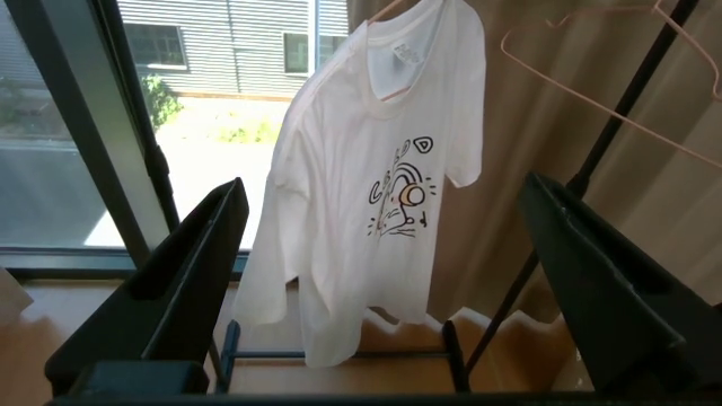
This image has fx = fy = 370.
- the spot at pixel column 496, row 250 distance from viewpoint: 114 centimeters
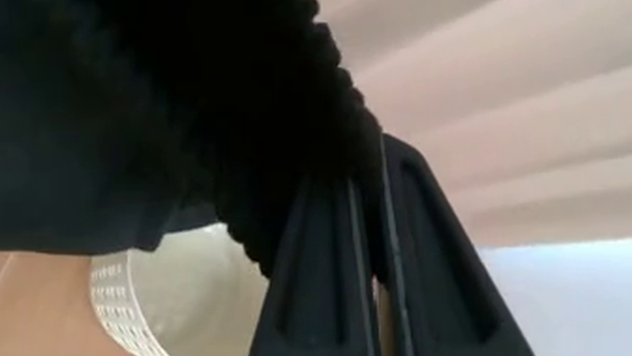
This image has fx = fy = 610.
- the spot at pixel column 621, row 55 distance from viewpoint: 77 centimeters
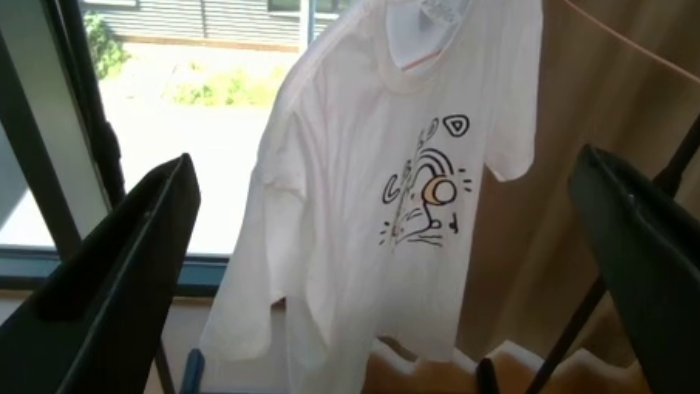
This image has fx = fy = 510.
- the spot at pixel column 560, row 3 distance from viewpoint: 69 centimeters
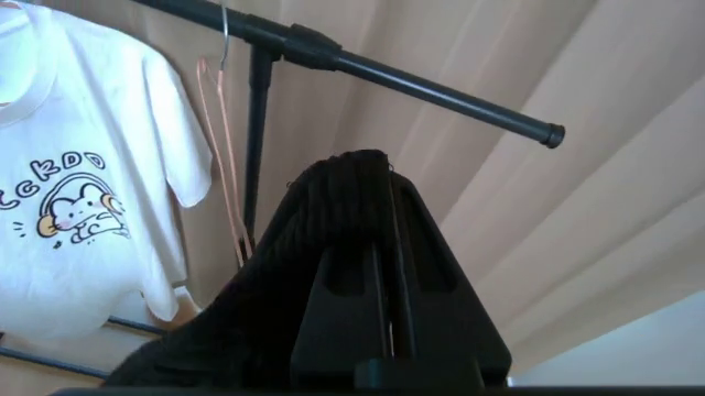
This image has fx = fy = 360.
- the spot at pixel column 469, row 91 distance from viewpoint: 55 centimeters
